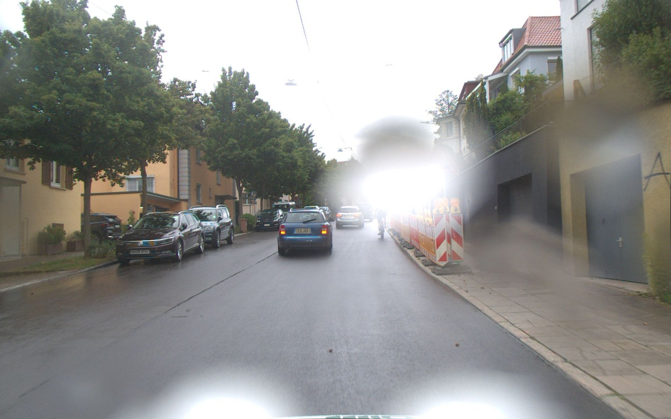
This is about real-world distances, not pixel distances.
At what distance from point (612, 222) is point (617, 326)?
481 centimetres

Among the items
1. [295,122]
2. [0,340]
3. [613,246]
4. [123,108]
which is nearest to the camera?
[0,340]

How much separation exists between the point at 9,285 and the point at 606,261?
12708 millimetres

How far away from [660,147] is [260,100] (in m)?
33.1

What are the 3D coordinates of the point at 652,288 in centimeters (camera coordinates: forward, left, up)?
(922, -509, -129)

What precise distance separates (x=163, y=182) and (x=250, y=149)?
20.3 feet

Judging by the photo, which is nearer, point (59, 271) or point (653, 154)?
point (653, 154)

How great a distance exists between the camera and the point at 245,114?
38.0 metres

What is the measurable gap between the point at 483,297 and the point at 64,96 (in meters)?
12.8

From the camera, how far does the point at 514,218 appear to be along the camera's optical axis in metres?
16.3

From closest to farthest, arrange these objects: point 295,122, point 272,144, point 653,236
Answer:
point 653,236 < point 272,144 < point 295,122

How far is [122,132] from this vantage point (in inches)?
653

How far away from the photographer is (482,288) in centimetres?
1012

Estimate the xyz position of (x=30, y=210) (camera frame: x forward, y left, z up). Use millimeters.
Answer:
(22122, 12165, -149)

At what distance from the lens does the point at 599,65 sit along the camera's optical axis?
12.1m

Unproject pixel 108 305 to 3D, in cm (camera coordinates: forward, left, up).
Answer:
(903, 371, -152)

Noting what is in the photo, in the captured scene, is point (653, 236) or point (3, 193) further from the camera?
point (3, 193)

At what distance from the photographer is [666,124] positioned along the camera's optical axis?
28.5 ft

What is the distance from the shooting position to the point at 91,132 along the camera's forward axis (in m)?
19.3

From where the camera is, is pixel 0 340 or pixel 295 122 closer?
pixel 0 340

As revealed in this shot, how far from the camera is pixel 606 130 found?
418 inches

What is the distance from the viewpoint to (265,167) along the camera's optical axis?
142 feet

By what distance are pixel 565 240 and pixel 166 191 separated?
30.7 m
